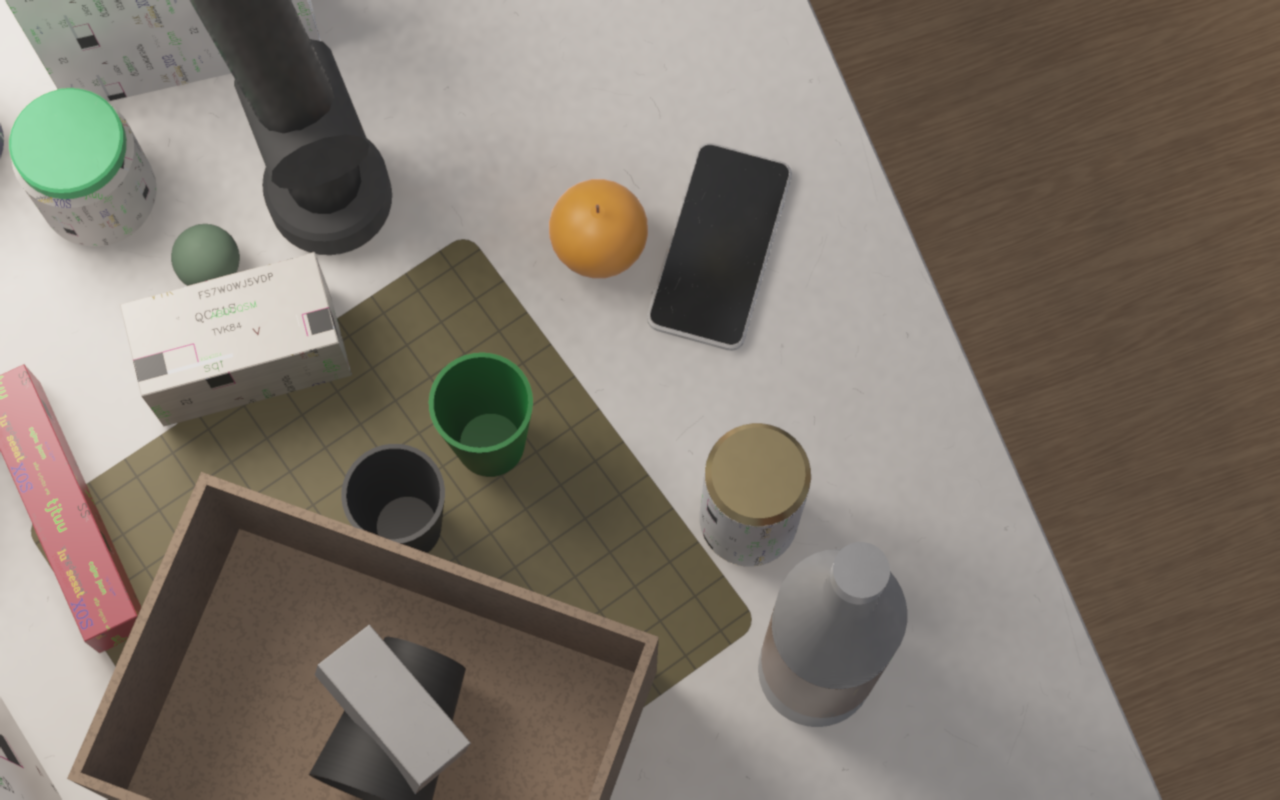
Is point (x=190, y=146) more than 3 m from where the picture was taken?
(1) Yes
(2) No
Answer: (2) No
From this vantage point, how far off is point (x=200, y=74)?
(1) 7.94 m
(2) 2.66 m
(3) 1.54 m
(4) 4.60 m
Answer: (3) 1.54 m
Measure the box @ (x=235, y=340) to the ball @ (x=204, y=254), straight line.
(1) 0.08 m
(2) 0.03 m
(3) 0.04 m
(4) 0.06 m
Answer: (1) 0.08 m
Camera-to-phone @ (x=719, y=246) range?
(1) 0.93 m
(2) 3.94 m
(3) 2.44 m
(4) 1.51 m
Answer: (4) 1.51 m
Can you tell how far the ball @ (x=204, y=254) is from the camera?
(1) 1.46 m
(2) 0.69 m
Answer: (1) 1.46 m
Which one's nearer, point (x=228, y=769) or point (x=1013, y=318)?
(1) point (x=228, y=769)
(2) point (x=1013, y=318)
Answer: (1) point (x=228, y=769)
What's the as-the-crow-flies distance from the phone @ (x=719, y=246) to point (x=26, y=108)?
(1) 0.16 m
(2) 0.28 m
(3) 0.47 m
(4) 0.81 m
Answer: (3) 0.47 m
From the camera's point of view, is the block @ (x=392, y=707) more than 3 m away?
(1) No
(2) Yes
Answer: (1) No
